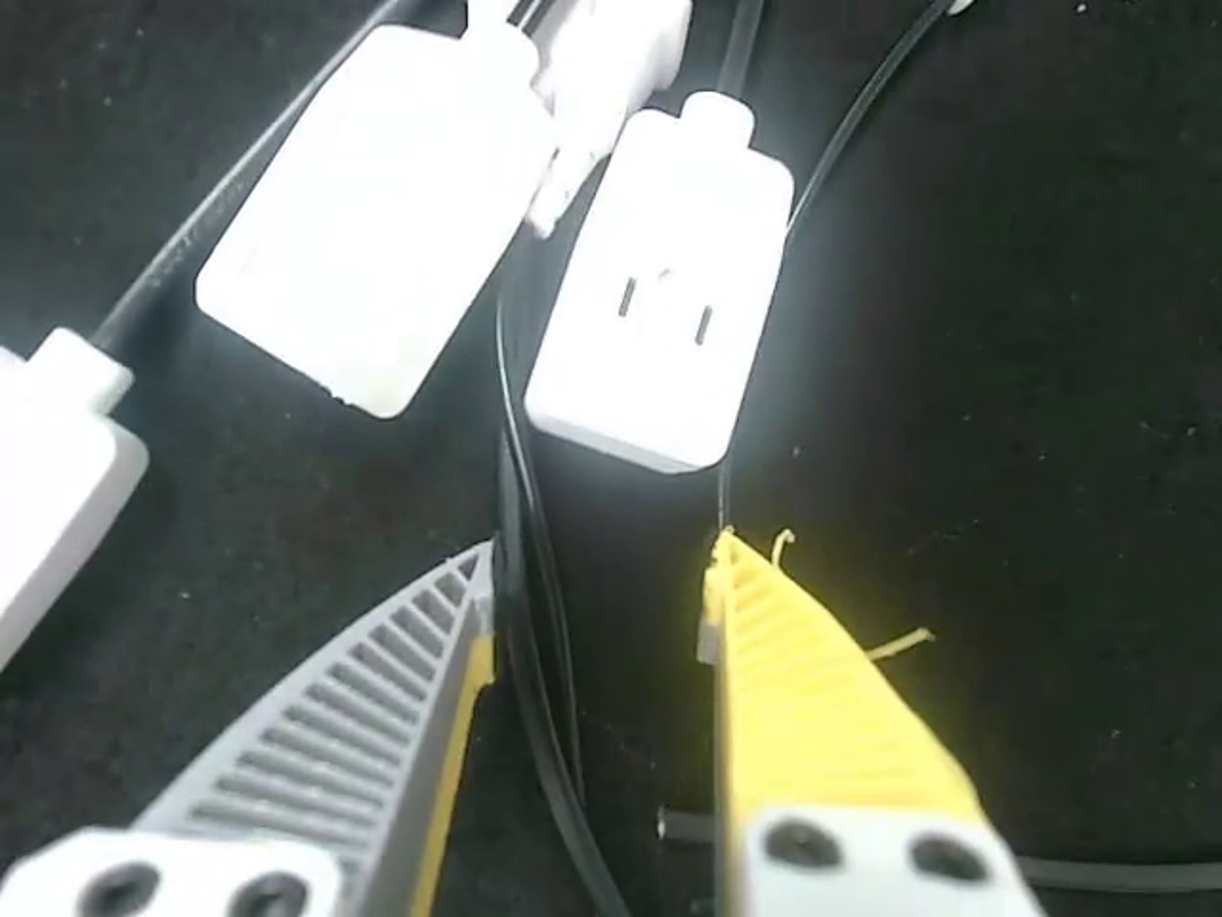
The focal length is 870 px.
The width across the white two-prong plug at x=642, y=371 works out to 3.1 centimetres.
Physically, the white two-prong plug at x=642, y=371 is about 5.9 centimetres in length.
